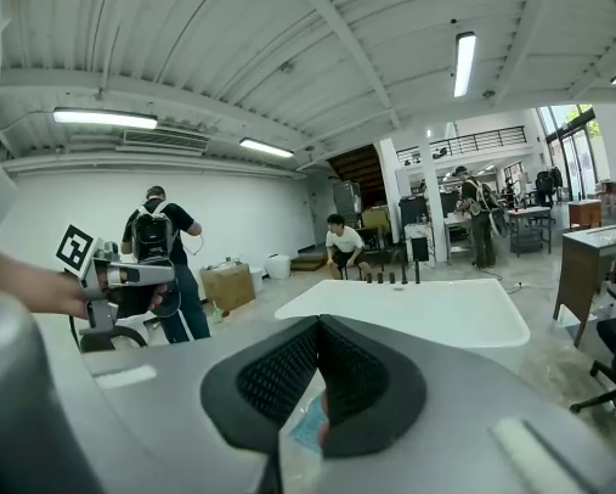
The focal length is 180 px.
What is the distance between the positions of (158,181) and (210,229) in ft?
5.361

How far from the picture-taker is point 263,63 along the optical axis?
5.510 feet

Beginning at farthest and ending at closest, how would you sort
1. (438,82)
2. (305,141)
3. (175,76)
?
(305,141)
(438,82)
(175,76)

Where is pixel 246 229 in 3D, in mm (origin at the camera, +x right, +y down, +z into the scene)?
(-1756, -475, 5081)

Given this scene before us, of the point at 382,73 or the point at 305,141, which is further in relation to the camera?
the point at 305,141

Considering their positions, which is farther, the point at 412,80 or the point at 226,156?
the point at 226,156

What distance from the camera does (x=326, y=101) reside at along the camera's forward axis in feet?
8.992

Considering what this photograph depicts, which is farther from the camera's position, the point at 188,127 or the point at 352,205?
the point at 352,205

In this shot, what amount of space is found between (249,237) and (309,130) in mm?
3285

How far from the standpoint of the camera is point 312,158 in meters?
5.251

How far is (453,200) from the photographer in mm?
3518

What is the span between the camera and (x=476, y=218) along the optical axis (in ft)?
8.707

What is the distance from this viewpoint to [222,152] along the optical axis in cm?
418.8

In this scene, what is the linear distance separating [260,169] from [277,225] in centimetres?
190.3

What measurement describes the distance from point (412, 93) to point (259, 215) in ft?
16.373

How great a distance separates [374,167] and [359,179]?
72.5 centimetres

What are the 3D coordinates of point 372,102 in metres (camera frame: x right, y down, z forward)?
(1.254, -2.820, 2.841)

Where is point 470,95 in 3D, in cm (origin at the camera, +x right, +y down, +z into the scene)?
(348.6, -314.3, 226.7)

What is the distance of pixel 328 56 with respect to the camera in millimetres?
1662

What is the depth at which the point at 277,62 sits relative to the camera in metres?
1.694

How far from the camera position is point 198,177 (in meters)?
3.988

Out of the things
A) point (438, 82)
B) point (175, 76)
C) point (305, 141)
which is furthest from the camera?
point (305, 141)

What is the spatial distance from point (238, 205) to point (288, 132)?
242.0 centimetres
